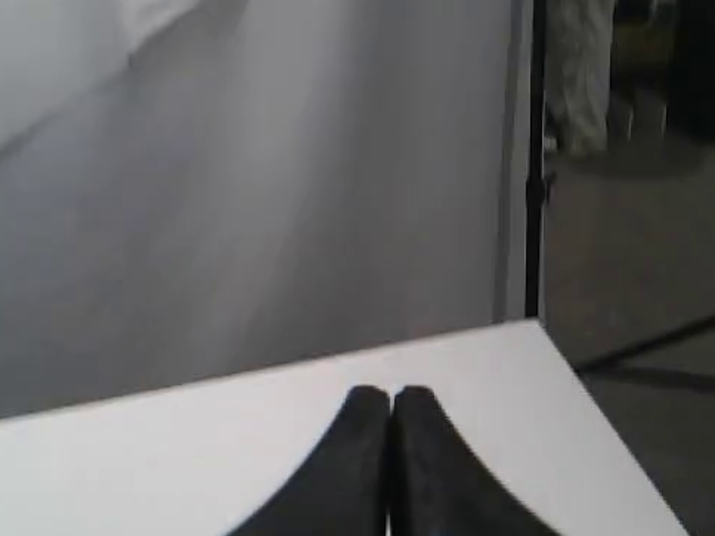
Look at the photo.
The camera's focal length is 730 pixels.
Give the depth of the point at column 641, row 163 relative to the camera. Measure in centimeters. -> 256.0 cm.
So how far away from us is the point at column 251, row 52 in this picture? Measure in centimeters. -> 99.7 cm.
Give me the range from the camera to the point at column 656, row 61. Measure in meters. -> 2.755 m.
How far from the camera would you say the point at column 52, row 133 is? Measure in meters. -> 0.954 m.
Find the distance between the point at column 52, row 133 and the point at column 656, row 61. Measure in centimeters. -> 243.9 cm.
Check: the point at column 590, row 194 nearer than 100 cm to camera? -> No.
